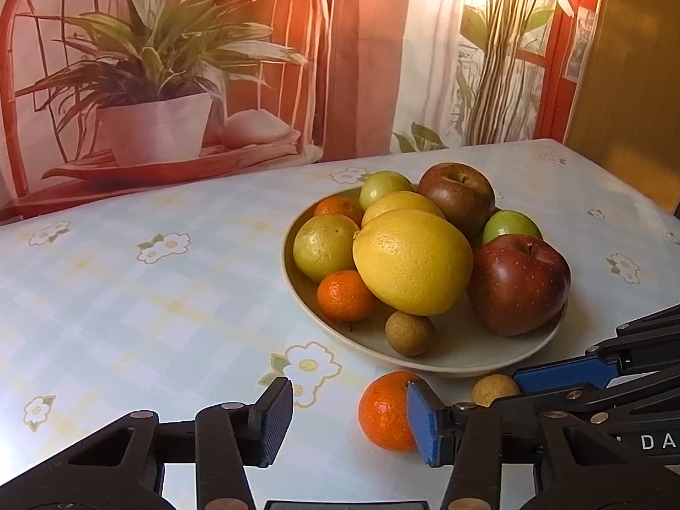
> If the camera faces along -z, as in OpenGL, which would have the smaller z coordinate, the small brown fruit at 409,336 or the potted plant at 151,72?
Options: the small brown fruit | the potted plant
the potted plant
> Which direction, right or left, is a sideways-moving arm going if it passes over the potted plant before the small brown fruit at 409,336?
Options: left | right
right
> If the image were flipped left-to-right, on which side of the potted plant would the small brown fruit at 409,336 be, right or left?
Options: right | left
left
